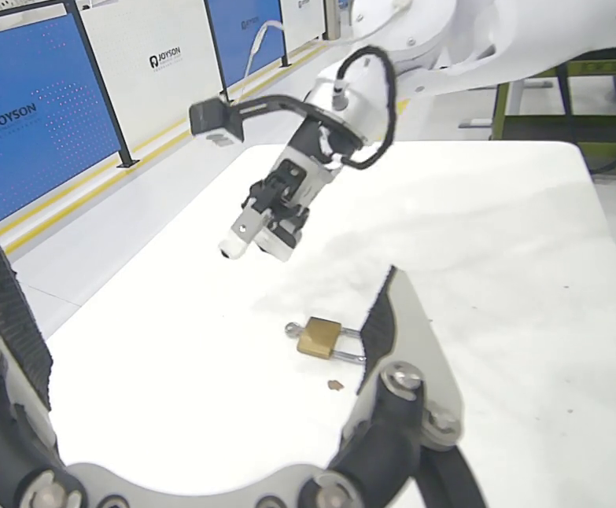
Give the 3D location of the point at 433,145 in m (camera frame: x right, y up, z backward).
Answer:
(0.225, 0.197, -0.760)

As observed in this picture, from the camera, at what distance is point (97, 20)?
2.147 meters

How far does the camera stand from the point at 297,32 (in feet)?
14.739

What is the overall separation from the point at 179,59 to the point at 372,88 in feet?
10.359

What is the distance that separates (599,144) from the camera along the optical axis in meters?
1.730

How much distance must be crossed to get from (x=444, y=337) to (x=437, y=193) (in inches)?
11.21

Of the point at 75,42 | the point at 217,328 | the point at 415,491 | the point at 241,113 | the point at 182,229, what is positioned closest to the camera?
the point at 415,491

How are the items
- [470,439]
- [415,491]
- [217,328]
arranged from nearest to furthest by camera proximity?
[415,491] → [470,439] → [217,328]

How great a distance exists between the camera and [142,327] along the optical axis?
427 mm

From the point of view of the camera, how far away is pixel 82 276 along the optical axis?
5.086 feet

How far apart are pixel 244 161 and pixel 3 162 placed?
180.5cm

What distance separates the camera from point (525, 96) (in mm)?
2628

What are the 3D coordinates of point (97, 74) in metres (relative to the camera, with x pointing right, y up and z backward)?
(-1.352, 1.201, -2.199)

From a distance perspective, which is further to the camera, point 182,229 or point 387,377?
point 182,229

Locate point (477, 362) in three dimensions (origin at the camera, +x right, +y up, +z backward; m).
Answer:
(0.148, -0.097, -0.379)

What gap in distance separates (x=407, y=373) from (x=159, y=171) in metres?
2.633

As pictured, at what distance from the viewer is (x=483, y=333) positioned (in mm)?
408

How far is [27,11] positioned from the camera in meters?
1.770

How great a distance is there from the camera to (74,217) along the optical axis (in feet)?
6.576

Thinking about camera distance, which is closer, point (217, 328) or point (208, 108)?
point (208, 108)

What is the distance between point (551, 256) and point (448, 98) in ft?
8.738

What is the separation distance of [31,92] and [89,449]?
7.609ft

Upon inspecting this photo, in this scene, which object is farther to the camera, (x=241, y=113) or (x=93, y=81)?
(x=93, y=81)
